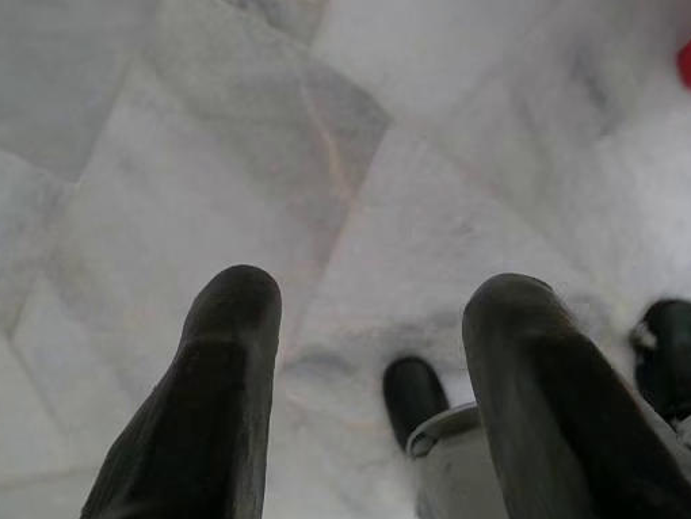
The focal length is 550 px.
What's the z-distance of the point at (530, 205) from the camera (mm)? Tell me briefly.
The point at (530, 205) sits about 641 mm away.
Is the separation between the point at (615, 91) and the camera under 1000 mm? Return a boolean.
true
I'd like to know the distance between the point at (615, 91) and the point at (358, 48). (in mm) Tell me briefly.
Estimated: 300 mm.
